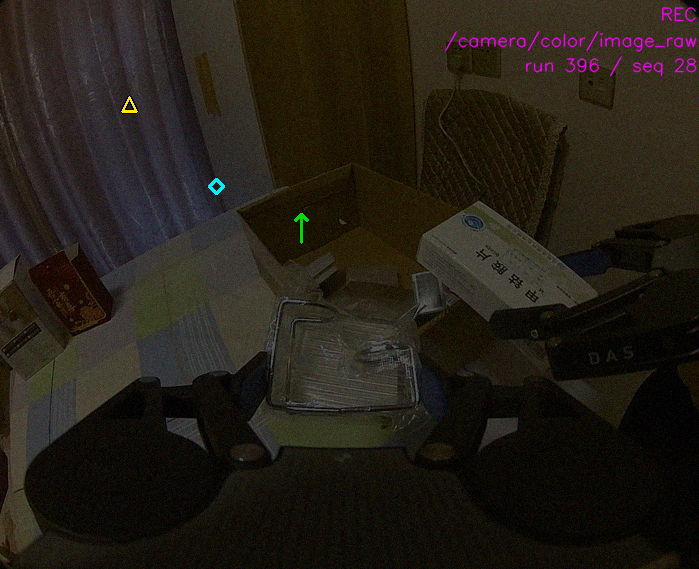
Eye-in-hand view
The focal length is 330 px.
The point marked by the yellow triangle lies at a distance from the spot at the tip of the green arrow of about 118.1 centimeters.
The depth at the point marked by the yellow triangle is 102.0 centimeters.
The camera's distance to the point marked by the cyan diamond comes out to 147.4 centimeters.
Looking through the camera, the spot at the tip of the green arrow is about 51.3 centimeters away.
